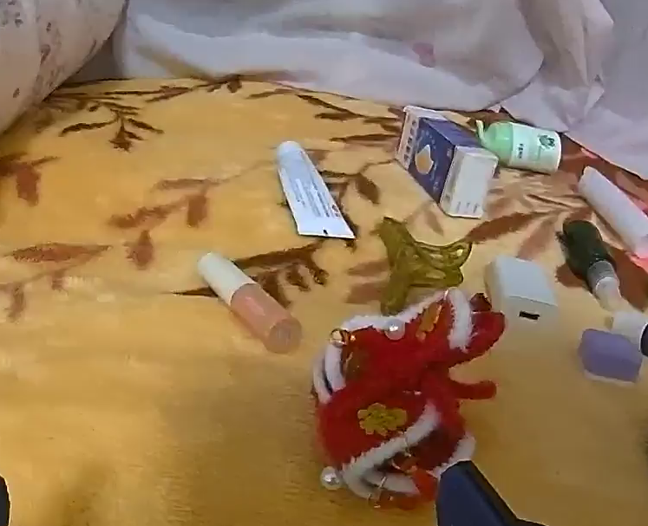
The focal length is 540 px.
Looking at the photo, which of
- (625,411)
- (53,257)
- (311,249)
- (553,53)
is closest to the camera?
(625,411)

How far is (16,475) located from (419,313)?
0.147m

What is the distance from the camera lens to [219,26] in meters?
0.641

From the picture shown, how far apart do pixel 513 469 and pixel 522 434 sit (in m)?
0.019

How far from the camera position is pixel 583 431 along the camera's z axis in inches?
7.61

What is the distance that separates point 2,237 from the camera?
12.26 inches

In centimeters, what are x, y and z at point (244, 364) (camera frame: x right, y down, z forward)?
(-3.3, 4.2, 21.8)

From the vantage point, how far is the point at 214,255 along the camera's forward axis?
28.6 cm

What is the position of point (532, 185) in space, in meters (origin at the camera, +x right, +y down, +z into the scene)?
(0.208, -0.080, 0.499)

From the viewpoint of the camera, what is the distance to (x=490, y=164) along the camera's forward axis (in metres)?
0.378

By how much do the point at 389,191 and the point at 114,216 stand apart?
8.18 inches

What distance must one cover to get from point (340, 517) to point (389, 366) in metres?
0.052

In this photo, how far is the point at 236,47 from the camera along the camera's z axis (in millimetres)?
638

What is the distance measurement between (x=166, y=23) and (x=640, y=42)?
25.52 inches

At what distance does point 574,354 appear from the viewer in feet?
0.849

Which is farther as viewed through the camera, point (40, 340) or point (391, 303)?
point (391, 303)

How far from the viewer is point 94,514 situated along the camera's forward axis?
143mm

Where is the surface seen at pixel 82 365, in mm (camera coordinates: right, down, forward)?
(-97, 41, 198)

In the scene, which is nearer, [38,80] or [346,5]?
[38,80]

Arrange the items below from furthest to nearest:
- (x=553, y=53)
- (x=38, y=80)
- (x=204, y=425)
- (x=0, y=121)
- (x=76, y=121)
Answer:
(x=553, y=53) → (x=76, y=121) → (x=38, y=80) → (x=0, y=121) → (x=204, y=425)

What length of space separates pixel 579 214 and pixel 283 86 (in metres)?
0.372

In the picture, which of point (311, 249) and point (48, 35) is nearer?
point (311, 249)

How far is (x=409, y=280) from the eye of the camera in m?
0.307
